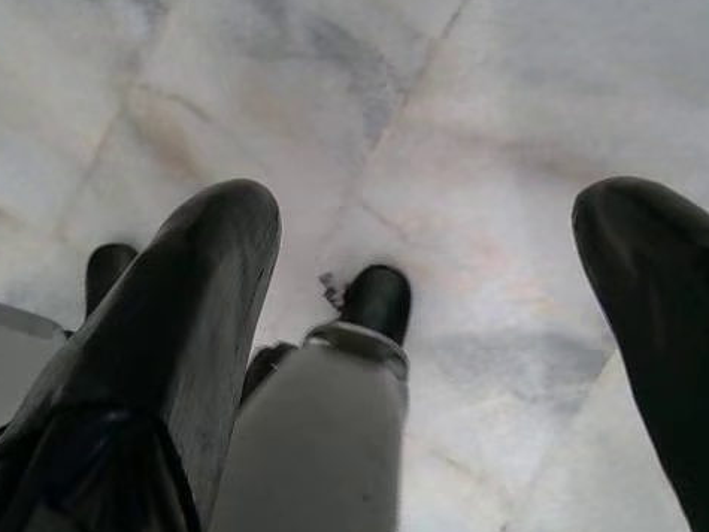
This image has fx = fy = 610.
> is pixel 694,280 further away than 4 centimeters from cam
yep
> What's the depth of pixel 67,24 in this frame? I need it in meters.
0.669 meters
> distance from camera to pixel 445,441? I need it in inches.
25.9 inches
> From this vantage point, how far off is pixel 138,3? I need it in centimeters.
65.8 centimeters
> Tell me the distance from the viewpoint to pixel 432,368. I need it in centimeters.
65.1 centimeters
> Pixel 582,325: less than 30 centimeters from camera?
nope
